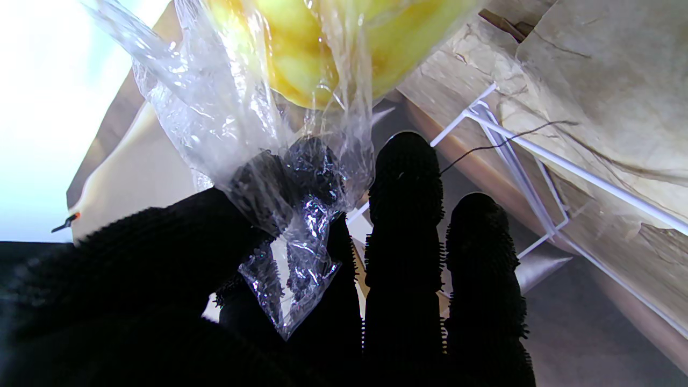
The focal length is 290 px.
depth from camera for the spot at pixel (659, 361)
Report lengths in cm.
It's 36.5 centimetres away.
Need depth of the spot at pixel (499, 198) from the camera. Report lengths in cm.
I'd say 47.2 centimetres.
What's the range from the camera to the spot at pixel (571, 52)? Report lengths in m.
0.129 metres.
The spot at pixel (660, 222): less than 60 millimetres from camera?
No.
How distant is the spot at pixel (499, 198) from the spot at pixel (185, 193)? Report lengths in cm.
Roughly 73.3 centimetres.
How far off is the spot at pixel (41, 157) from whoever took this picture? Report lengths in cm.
107.2 centimetres.
